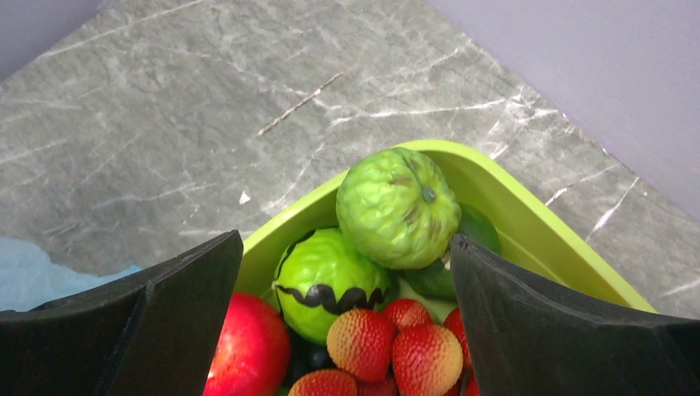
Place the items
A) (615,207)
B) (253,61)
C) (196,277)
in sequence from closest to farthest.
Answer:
1. (196,277)
2. (615,207)
3. (253,61)

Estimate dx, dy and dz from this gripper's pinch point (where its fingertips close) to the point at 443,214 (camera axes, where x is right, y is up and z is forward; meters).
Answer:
(0.055, 0.009, 0.052)

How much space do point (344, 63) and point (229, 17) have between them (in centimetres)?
15.3

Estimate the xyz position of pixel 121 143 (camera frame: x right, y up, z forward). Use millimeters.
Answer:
(-248, 55, 374)

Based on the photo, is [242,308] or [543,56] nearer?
[242,308]

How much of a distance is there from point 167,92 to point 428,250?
33.9 cm

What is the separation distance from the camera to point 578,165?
0.302 m

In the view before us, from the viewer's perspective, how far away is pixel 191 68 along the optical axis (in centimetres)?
39.1

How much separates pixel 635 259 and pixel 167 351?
322mm

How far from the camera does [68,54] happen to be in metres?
0.423

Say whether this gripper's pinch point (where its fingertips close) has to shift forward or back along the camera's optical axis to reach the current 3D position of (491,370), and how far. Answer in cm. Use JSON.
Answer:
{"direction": "back", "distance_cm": 4.6}

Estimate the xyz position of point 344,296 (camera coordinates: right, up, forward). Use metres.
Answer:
(-0.007, -0.061, 0.218)

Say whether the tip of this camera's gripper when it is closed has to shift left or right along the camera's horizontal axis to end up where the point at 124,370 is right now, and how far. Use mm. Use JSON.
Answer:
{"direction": "left", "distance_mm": 45}

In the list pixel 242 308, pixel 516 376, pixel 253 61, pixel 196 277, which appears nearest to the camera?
pixel 516 376

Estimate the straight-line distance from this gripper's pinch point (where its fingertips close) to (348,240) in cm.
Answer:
6.9

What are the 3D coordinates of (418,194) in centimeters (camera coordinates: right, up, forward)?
(3.3, 0.1, 19.4)

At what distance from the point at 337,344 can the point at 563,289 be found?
0.140m

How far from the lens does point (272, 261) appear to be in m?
0.255

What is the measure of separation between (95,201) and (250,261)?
226 mm

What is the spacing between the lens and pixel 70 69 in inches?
16.33

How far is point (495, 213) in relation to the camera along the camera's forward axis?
25.5 cm

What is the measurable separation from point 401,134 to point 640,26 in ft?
0.598

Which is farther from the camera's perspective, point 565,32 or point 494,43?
point 494,43

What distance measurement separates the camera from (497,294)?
3.85 inches

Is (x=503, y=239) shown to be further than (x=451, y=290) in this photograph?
Yes

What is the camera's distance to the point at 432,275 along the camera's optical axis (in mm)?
237

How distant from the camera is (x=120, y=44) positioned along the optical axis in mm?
416
